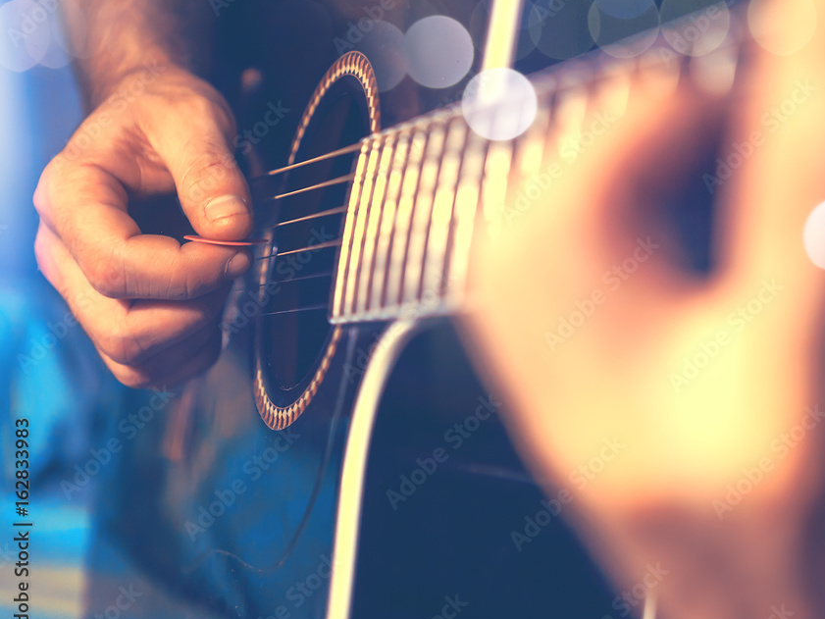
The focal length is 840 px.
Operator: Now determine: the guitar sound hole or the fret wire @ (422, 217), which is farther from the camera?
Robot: Of the guitar sound hole and the fret wire @ (422, 217), the more remote from the camera is the guitar sound hole.
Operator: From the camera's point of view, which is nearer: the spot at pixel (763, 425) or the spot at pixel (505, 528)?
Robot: Of the two, the spot at pixel (763, 425) and the spot at pixel (505, 528), the one nearest the camera is the spot at pixel (763, 425).
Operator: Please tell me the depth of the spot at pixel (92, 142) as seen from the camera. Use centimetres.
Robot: From where the picture was taken, the spot at pixel (92, 142) is about 30.7 cm away.
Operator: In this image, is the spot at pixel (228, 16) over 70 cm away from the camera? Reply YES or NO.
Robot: NO
